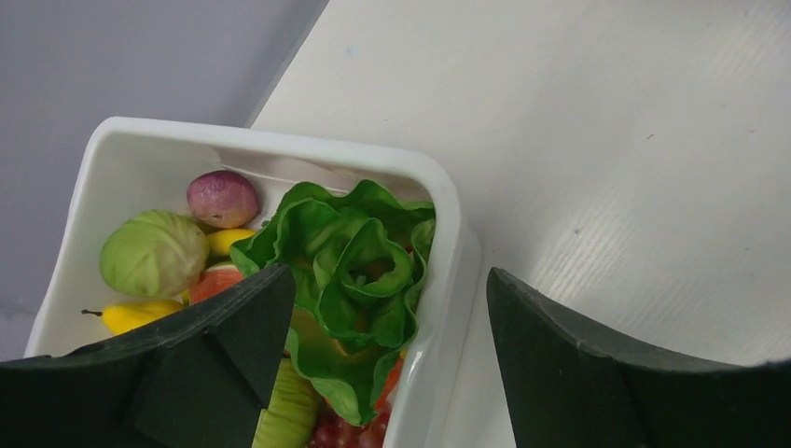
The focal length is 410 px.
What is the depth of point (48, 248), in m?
0.474
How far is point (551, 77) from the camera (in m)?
0.357
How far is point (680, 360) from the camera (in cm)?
6.8
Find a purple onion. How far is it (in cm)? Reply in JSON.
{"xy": [223, 203], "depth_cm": 44.6}
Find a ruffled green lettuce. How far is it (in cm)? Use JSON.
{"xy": [341, 238], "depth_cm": 22.0}
